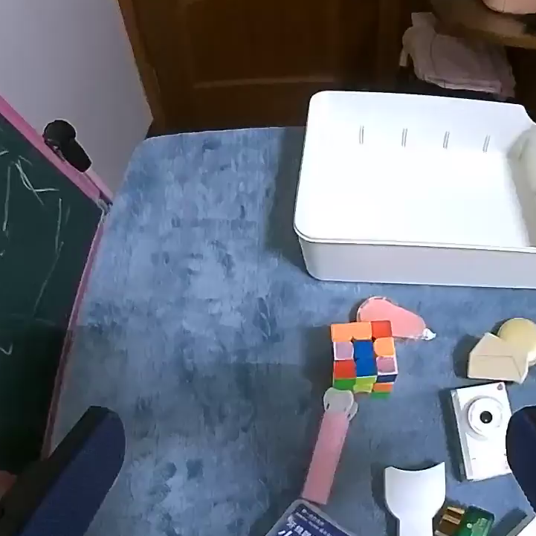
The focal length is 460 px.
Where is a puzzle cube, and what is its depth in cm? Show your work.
Pixel: (365, 348)
Opposite edges: (362, 322), (366, 392)
Size in the image = sqrt((366 - 362)**2 + (392 - 322)**2) = 70 px
Real size ~ 6.3 cm
Depth = focal length * real size / size in the image = 460 * 6.3 / 70 = 41.4 cm
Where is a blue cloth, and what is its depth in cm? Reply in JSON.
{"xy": [204, 321], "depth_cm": 47.1}
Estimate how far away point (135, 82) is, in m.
1.416
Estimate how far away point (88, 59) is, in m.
1.085
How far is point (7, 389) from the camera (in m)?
0.494
